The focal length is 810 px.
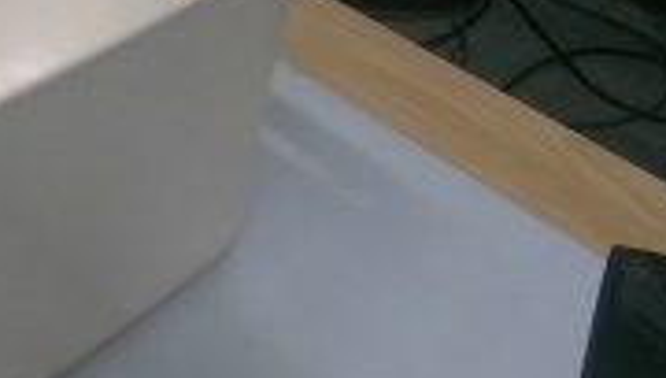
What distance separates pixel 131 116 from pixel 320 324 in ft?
0.471

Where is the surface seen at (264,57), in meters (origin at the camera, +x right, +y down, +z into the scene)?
(-0.022, -0.041, 0.256)

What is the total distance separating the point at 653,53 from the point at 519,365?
1480 mm

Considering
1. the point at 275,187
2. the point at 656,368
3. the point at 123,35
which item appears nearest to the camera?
the point at 656,368

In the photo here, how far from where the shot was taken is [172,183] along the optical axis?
0.250m

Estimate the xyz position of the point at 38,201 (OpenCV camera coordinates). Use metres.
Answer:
(-0.076, 0.003, 0.198)

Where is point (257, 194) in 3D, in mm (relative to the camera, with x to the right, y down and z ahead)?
(-35, 3, 368)

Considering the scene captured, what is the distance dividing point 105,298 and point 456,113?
0.865ft

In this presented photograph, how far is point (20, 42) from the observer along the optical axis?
0.367m

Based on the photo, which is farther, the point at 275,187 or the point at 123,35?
the point at 275,187

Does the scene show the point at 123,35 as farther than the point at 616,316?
Yes

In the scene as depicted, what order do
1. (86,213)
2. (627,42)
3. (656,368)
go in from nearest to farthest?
(656,368) → (86,213) → (627,42)

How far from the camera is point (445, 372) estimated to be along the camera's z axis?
0.320 metres

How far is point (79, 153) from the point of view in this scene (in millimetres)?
200

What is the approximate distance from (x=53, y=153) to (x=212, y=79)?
0.059 metres

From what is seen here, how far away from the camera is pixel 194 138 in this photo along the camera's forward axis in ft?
0.808

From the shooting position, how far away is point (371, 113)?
1.498 ft

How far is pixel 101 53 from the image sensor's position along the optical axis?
18.4 centimetres

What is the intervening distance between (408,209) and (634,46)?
1439mm

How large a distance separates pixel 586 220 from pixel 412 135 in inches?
3.74

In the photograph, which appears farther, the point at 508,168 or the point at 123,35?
the point at 508,168

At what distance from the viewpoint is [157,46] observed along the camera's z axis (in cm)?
20.1

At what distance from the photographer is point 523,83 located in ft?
5.095
